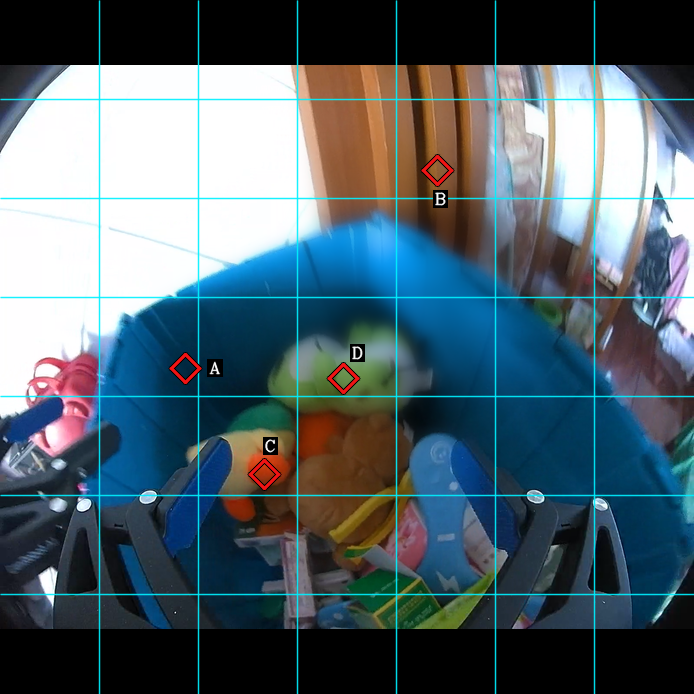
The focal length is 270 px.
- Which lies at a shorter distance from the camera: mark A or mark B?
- Mark A.
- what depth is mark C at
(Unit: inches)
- 9.9 inches.
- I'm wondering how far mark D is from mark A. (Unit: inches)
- 10.3 inches.
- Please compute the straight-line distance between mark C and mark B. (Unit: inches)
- 25.8 inches.
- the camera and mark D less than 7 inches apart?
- No.
